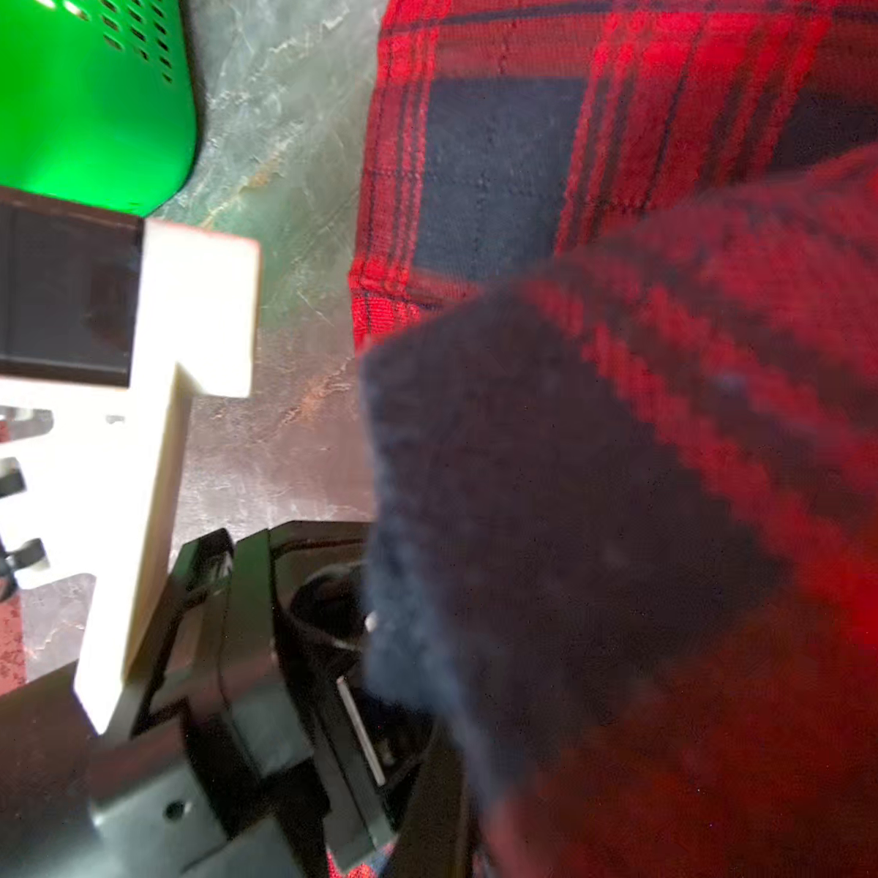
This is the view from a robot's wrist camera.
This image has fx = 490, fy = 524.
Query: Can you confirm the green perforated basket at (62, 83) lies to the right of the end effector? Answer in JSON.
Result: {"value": false}
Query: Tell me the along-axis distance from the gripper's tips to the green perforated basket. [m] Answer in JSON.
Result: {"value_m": 0.159}
